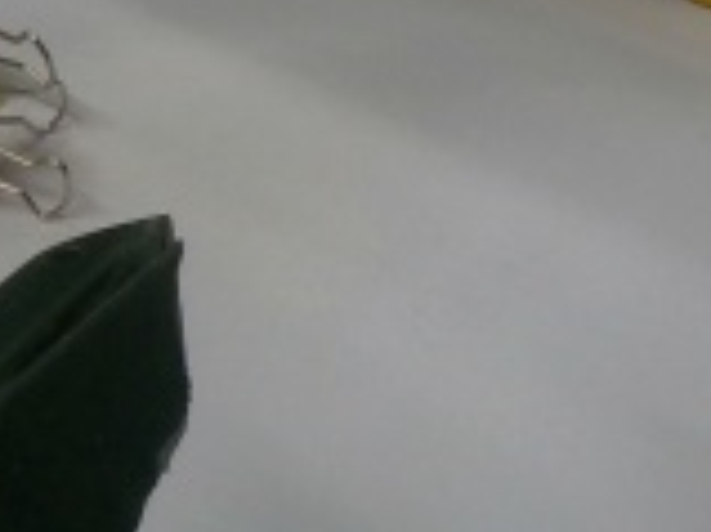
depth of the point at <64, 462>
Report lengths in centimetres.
Approx. 7.8 centimetres

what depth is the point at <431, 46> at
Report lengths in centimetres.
Approx. 31.9 centimetres

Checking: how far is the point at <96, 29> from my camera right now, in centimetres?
Approx. 34.8 centimetres

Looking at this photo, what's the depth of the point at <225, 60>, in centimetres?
Approx. 32.4 centimetres

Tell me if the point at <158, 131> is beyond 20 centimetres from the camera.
Yep

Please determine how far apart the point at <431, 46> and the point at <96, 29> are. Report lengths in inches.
Approx. 4.6 inches

